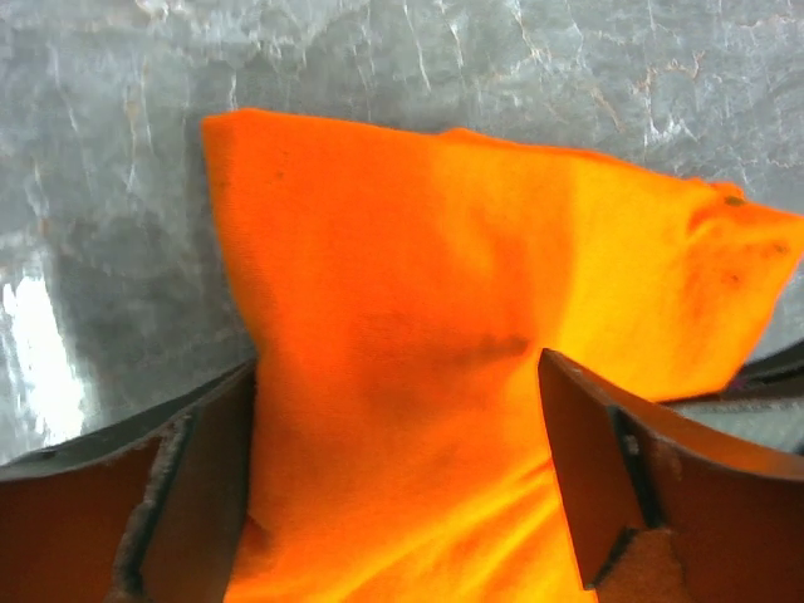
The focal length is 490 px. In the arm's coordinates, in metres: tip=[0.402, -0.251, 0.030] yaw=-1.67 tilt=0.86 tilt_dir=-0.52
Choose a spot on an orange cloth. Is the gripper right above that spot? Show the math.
Orange cloth: at (406, 266)
Where the gripper would land: (402, 364)
Error right in the image ≈ 0.002 m
Error up in the image ≈ 0.030 m
Image right, in the arm's axes = (cos(yaw), sin(yaw)) = (cos(-1.67), sin(-1.67)) = (-0.099, -0.995)
Image up, in the arm's axes = (-sin(yaw), cos(yaw)) = (0.995, -0.099)
Move = error right × image right + error up × image up = 0.002 × (-0.099, -0.995) + 0.030 × (0.995, -0.099) = (0.030, -0.005) m
Goal = tip + move = (0.402, -0.251) + (0.030, -0.005) = (0.432, -0.256) m
Length of the move = √(0.030² + (-0.005)²) = 0.030 m
Lined up (within 0.02 m)? 0.030 ≥ 0.02, so no
